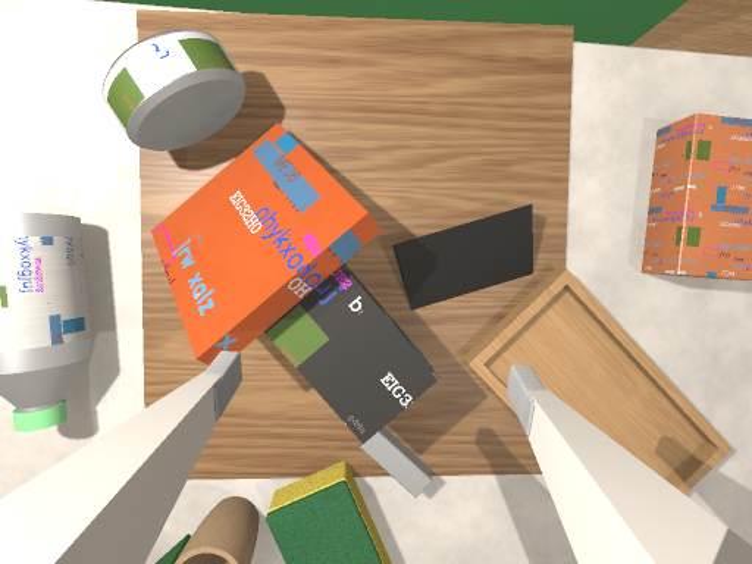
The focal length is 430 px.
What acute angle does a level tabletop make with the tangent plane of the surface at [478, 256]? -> Around 30 degrees.
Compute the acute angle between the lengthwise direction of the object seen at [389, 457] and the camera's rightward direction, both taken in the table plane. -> Around 44 degrees.
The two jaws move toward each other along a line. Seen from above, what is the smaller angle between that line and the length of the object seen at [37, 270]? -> Around 84 degrees.
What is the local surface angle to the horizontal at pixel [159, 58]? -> Around 11 degrees.
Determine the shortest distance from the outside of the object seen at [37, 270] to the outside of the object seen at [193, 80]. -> Around 0.069 meters.
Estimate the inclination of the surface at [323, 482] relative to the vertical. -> Around 1 degree.
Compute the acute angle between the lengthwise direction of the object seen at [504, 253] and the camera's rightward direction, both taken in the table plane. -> Around 16 degrees.
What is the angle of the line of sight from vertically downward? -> Around 4 degrees.
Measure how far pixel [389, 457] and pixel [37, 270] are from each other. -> Around 0.275 meters.
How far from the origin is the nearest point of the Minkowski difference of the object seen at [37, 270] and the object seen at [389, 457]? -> Around 0.209 meters.
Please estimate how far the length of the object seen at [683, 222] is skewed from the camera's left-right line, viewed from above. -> Around 85 degrees.
